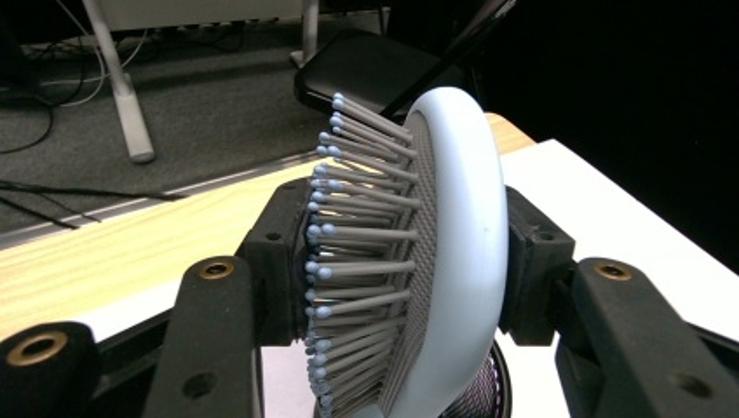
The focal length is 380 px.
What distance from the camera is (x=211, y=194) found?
14.61 inches

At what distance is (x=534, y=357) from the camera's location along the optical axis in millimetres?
286

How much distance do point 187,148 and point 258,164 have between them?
0.805ft

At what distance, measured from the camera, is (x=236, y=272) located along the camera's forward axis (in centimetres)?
7.2

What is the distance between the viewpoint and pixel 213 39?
5.758 feet

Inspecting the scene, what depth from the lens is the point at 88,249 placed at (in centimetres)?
31.1

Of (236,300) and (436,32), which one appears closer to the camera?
(236,300)

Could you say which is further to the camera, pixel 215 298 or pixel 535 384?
pixel 535 384

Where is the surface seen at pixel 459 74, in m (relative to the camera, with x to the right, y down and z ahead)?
(0.252, -0.379, 1.056)

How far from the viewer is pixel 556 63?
1099mm

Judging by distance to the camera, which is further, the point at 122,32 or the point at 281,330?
the point at 122,32

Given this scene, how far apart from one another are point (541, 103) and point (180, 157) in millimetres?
1170

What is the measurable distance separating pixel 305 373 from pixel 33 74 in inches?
57.44

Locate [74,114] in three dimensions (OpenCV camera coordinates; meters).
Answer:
(-1.013, -0.327, 1.288)

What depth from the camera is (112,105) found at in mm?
1348

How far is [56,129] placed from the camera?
1231mm

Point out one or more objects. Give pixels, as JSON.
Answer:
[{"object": "hairbrush", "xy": [436, 253]}]

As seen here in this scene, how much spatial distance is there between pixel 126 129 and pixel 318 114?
0.662 m
